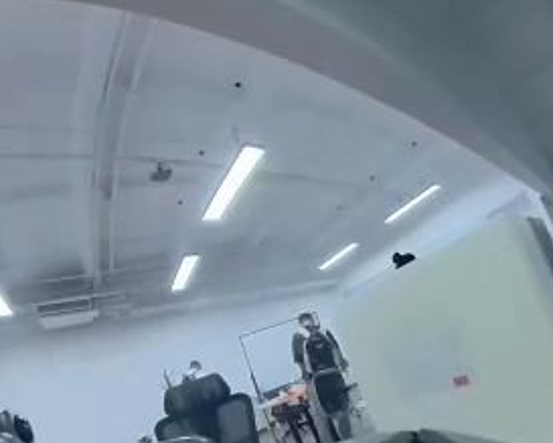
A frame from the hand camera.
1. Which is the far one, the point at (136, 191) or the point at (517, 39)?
The point at (136, 191).
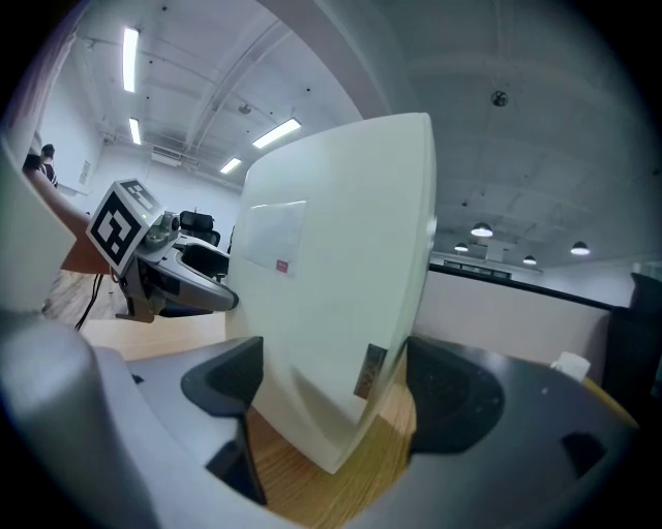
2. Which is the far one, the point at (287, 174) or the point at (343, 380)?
The point at (287, 174).
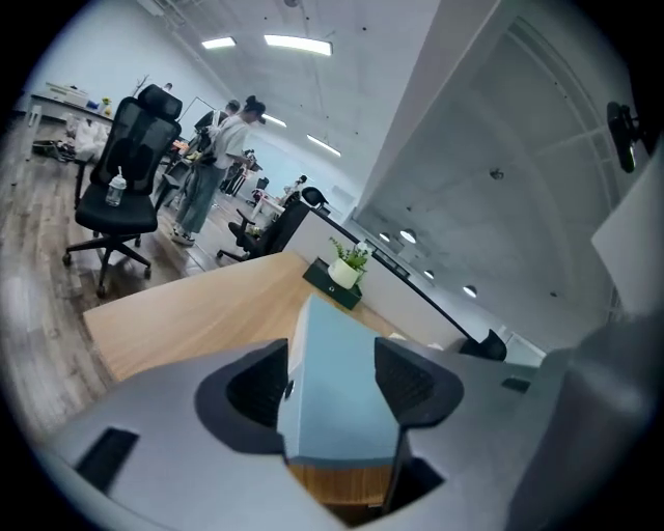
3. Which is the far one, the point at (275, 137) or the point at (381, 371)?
The point at (275, 137).
